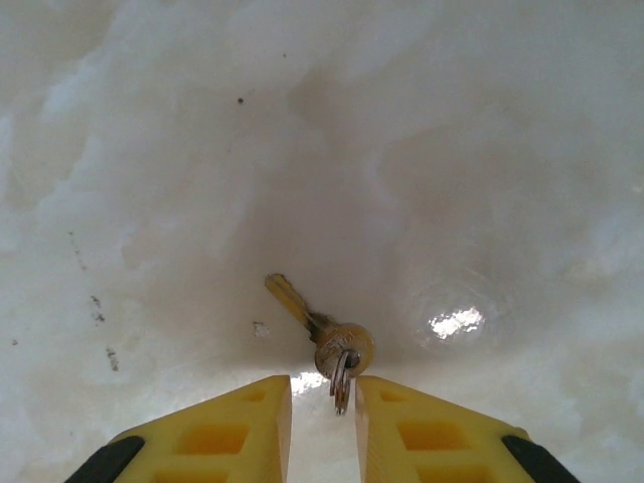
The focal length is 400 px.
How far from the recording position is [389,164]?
0.297 feet

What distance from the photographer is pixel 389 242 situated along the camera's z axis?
95mm

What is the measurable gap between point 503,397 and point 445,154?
67mm

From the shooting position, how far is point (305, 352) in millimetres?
102

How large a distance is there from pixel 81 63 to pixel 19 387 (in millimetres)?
85

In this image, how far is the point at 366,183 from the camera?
0.301 feet

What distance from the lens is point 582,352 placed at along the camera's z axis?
4.02 inches

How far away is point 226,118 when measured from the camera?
8.8 centimetres

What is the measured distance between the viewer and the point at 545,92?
0.087 m

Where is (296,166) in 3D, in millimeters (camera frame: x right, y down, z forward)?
(-6, -18, 91)

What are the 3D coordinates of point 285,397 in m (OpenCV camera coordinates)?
(-0.007, 0.031, 0.080)

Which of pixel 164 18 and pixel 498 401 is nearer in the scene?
pixel 164 18

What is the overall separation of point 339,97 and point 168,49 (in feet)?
0.126

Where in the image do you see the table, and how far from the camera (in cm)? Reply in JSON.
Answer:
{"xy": [152, 152], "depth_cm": 9.0}

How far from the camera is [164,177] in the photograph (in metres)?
0.091

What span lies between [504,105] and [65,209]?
0.104m
